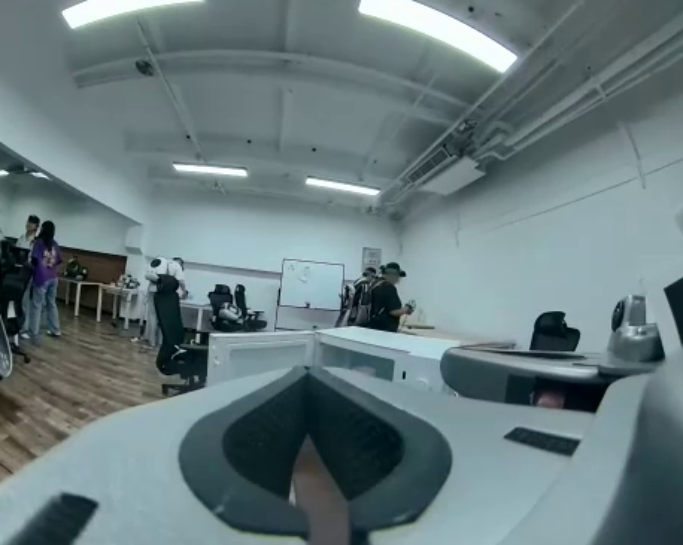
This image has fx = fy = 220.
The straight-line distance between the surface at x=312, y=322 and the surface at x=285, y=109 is 3.6m.
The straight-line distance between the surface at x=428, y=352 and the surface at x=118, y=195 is 4.6m.
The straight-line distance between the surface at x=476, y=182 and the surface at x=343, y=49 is 2.6m.
